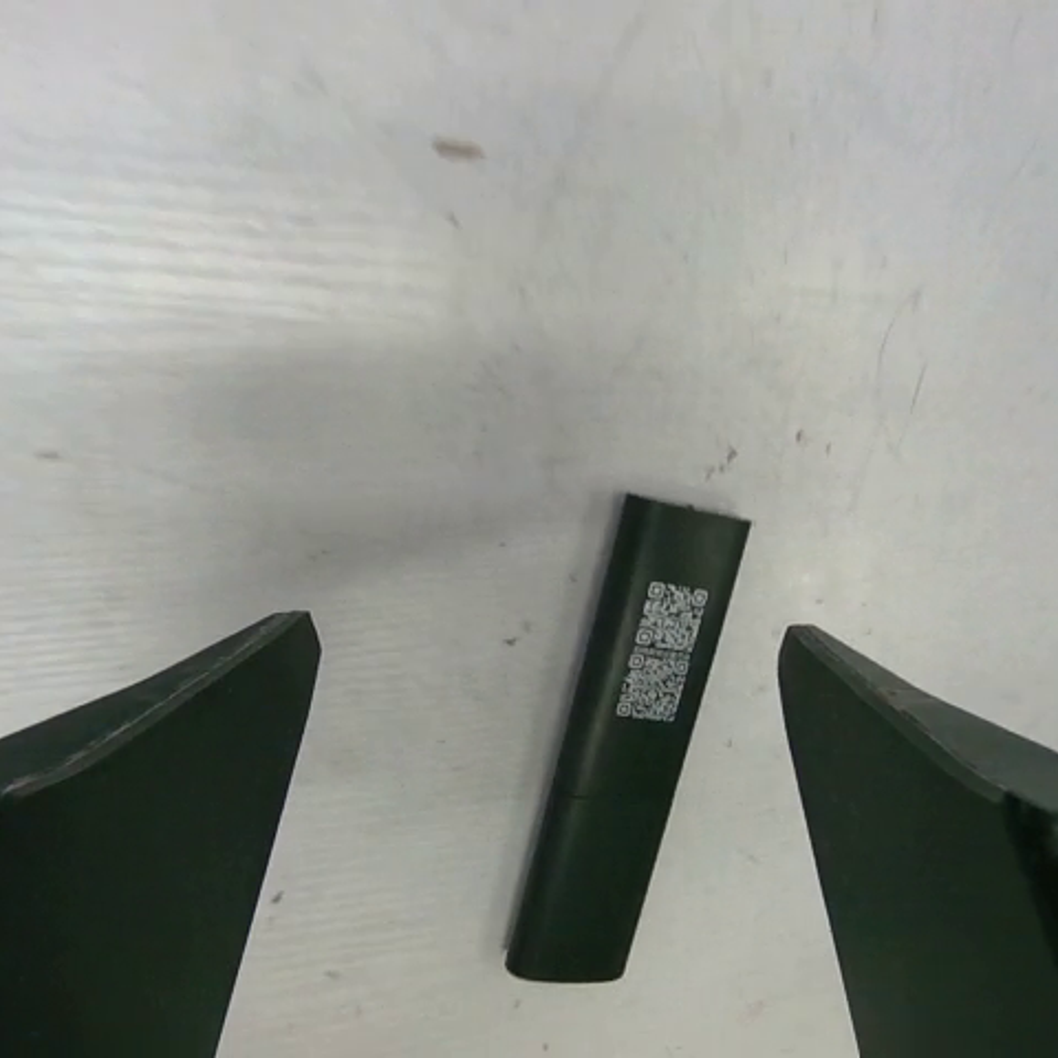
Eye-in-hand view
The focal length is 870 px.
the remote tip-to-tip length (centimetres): 15
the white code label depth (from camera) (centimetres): 25
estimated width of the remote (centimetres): 4
